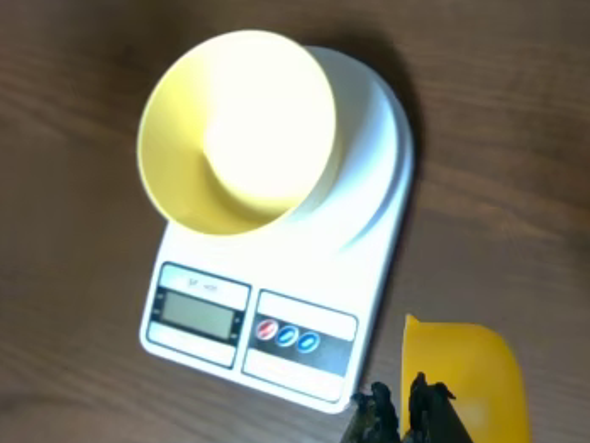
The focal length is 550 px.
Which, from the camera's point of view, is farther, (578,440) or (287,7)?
(287,7)

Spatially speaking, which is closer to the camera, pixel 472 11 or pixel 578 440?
pixel 578 440

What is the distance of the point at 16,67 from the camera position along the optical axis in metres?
0.50

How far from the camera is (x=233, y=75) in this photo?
1.139ft

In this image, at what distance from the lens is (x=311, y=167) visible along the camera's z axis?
33.7 centimetres

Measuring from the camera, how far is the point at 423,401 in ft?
0.28

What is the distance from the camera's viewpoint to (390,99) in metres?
0.34

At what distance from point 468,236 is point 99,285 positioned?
10.53 inches

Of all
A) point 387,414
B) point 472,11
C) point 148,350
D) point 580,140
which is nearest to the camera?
point 387,414

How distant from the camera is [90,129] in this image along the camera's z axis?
45.7cm

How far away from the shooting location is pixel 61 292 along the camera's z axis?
0.44m

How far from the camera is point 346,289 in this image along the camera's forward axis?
0.33 meters

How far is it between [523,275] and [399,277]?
0.08 metres

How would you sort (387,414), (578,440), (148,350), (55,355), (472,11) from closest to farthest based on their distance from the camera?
1. (387,414)
2. (578,440)
3. (472,11)
4. (148,350)
5. (55,355)

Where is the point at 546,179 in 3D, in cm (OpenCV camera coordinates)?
(15.7, -2.7, 32.3)

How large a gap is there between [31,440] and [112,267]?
0.13 m

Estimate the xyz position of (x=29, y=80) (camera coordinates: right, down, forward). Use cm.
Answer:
(-21.1, -11.4, 49.0)

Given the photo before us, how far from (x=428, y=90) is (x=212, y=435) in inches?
10.60

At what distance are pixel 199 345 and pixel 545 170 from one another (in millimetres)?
248

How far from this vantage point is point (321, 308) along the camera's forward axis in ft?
1.11

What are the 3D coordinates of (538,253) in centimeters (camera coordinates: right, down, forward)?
(14.8, 2.0, 31.6)

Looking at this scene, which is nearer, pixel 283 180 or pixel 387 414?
pixel 387 414

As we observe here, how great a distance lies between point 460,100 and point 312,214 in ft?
0.41
